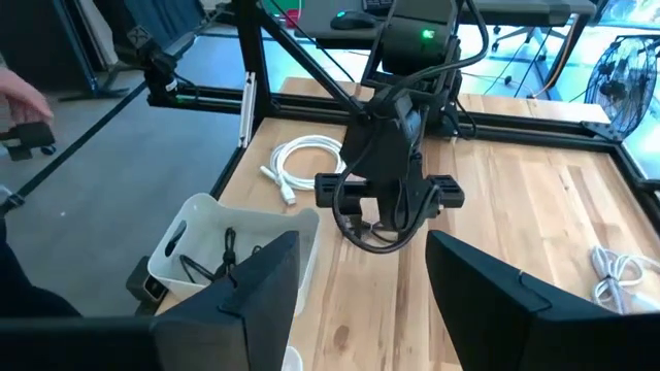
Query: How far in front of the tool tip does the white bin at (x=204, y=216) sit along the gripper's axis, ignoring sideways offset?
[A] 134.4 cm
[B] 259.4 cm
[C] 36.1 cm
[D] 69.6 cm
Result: C
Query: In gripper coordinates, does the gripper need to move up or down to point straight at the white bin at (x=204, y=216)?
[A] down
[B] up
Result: A
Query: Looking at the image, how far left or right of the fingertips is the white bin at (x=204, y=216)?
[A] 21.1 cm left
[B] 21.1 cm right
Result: A
